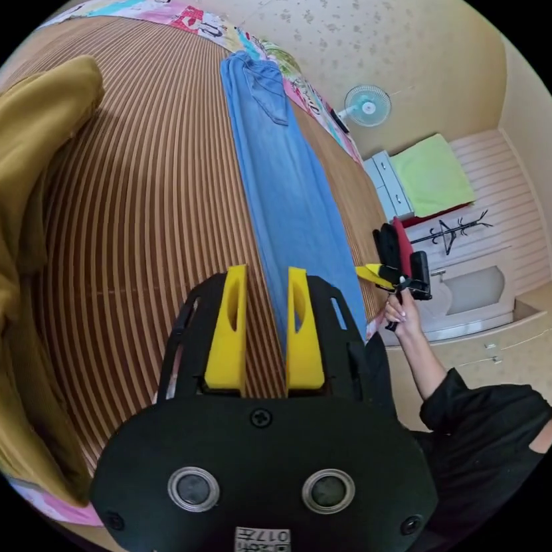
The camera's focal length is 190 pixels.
**Question:** What depth does the camera see pixel <422, 206> at? Give it in centimetres. Digits only.
**Answer:** 193.3

**Question:** How far is pixel <250, 131> from me, looking through this camera? Give it in centimetres. Digits only.
**Answer:** 26.9

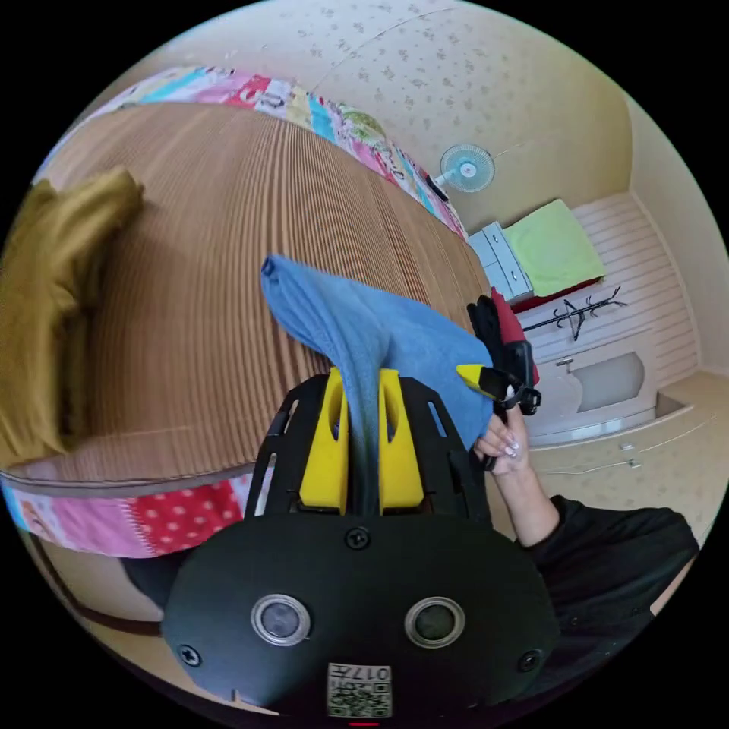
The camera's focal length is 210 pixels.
**Question:** What depth does the camera see pixel <203, 241> at? Give it in centimetres. Digits only.
**Answer:** 18.2

**Question:** How far is pixel <194, 323> from me, looking through this camera? Give it in centimetres. Digits only.
**Answer:** 16.8

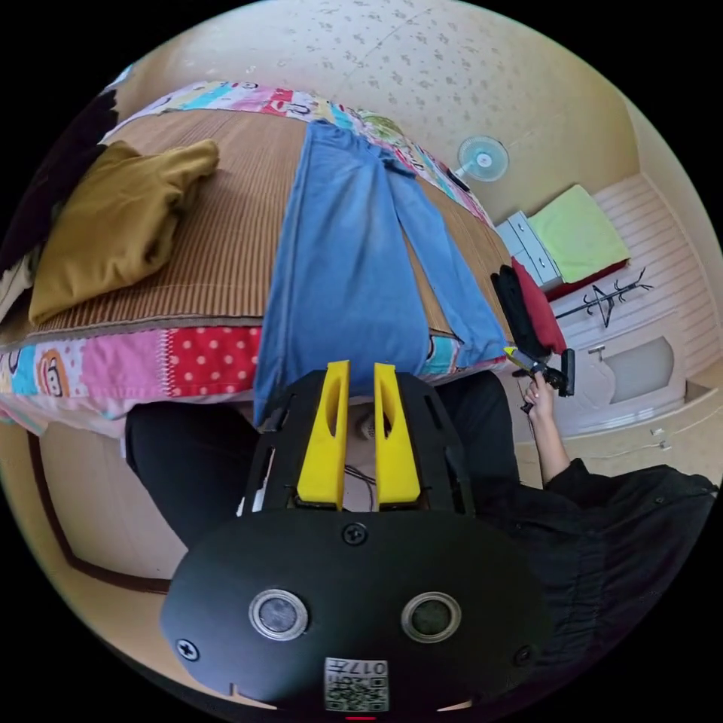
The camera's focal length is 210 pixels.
**Question:** What depth does the camera see pixel <290, 283> at? Give it in centimetres. Digits only.
**Answer:** 26.9

**Question:** How far is pixel <494, 438> from me, looking through this camera? Give it in centimetres. Digits only.
**Answer:** 48.4

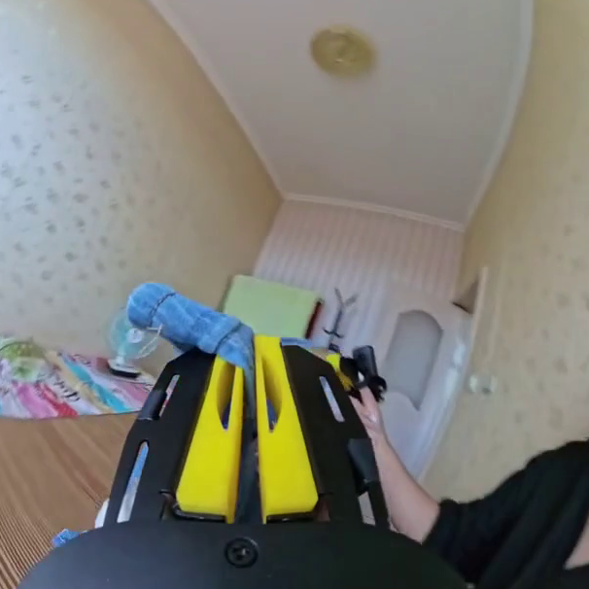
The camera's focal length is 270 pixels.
**Question:** What depth does the camera see pixel <251, 252> at? Give it in centimetres. Digits only.
**Answer:** 342.5

**Question:** How far is pixel <407, 377> from me, looking through this camera? Give it in centimetres. Digits only.
**Answer:** 265.6

